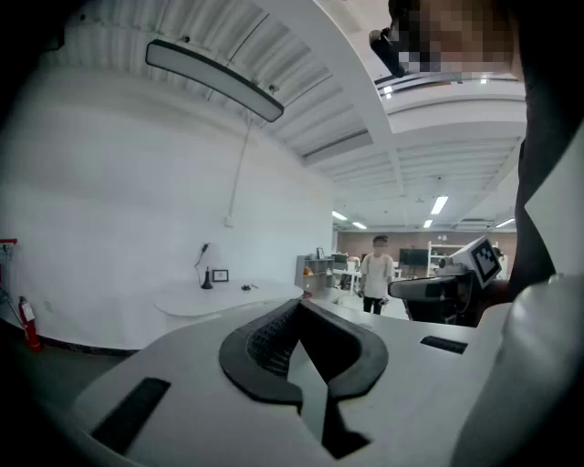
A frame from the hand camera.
### I need to know: is the table near (219, 299) over 200 centimeters from the camera?
nope

### Guess how far the surface at (166, 245) is from the lens. [cm]
88

### Checking: how far is the surface at (176, 171) from the table near (219, 299)? [cm]
110

### Camera-to-surface at (281, 290) range? [cm]
122

### Which is more close to camera, the surface at (222, 143) or the surface at (295, 255)?
surface at (222, 143)

